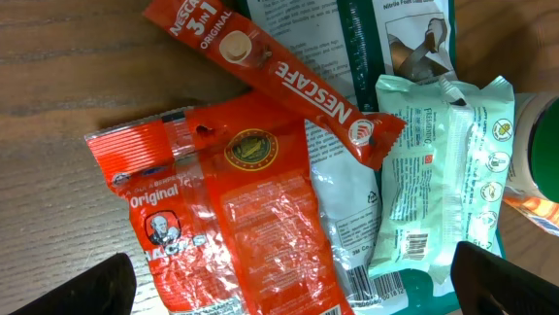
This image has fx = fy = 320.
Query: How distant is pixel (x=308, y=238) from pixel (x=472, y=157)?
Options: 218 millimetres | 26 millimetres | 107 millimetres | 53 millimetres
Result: 107 millimetres
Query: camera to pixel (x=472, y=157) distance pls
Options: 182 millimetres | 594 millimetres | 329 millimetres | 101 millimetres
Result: 182 millimetres
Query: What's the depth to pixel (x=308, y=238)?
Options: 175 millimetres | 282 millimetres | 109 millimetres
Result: 175 millimetres
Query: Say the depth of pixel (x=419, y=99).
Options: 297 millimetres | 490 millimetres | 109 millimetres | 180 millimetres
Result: 180 millimetres
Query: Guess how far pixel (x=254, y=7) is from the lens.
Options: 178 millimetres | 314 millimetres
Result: 178 millimetres
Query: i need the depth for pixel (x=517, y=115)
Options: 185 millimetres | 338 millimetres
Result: 185 millimetres
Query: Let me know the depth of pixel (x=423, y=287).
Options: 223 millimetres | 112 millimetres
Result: 223 millimetres
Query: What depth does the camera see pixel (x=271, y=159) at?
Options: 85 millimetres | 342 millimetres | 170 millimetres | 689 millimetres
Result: 170 millimetres
